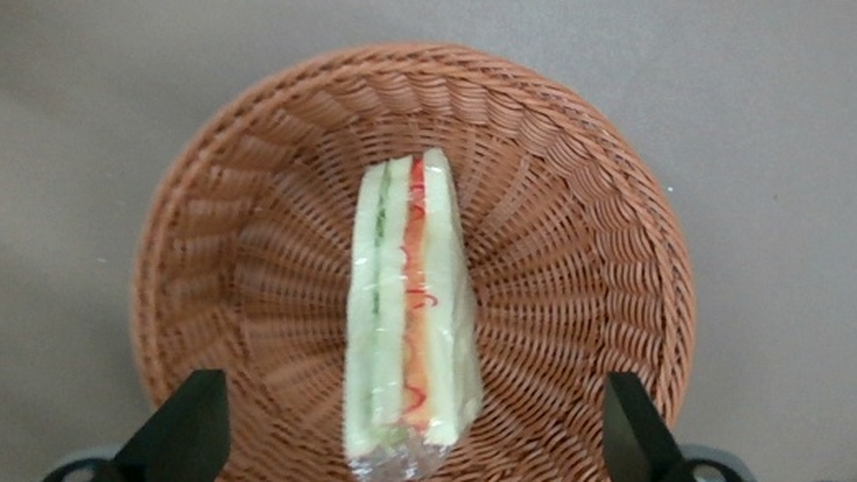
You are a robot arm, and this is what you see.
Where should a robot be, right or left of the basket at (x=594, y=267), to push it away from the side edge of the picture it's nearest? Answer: right
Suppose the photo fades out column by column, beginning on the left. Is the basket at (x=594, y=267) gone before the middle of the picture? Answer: no
